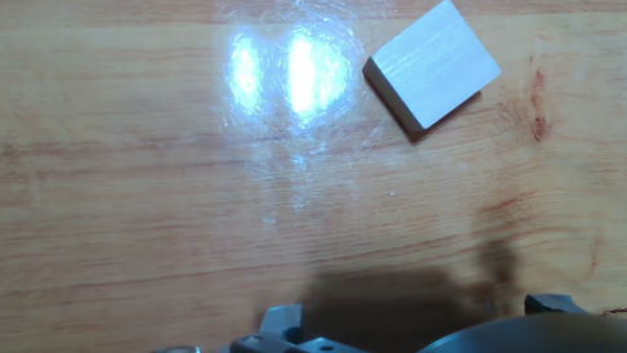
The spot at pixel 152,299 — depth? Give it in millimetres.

428 millimetres

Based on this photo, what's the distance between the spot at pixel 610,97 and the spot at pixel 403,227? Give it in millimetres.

177 millimetres

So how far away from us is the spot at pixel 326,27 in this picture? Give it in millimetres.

424 millimetres

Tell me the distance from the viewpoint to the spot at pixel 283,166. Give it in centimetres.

42.7 centimetres

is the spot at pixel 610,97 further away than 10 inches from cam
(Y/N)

Y

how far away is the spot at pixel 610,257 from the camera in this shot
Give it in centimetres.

42.8 centimetres

